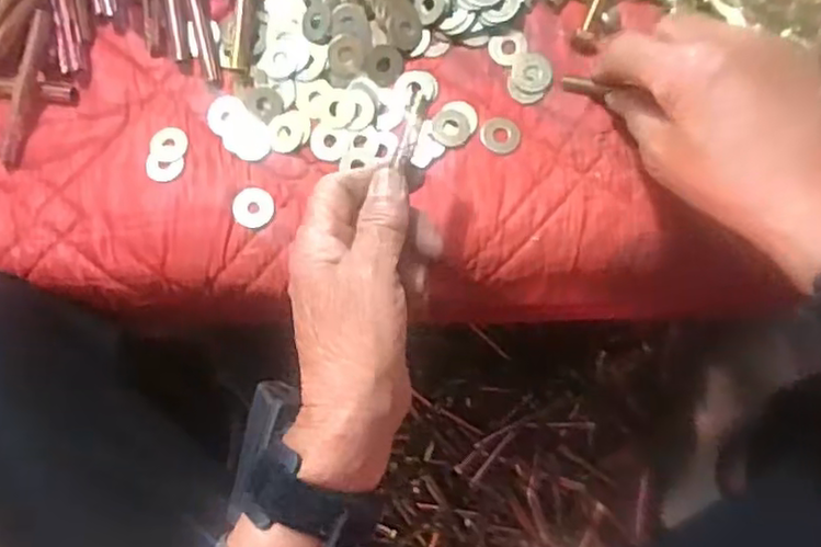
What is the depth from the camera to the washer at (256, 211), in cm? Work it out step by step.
Edges: (231, 209), (276, 209)
Actual span parallel to the image plane ≈ 2.5 cm
Apparent span = 276 - 231 = 45 px
Focal length ≈ 730 px
Distance = focal length · actual span / apparent span = 730 · 2.5 / 45 = 40.6 cm
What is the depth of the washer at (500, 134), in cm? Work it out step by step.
Edges: (479, 136), (521, 136)
Actual span parallel to the image plane ≈ 2.3 cm
Apparent span = 521 - 479 = 42 px
Distance = focal length · actual span / apparent span = 730 · 2.3 / 42 = 40.0 cm
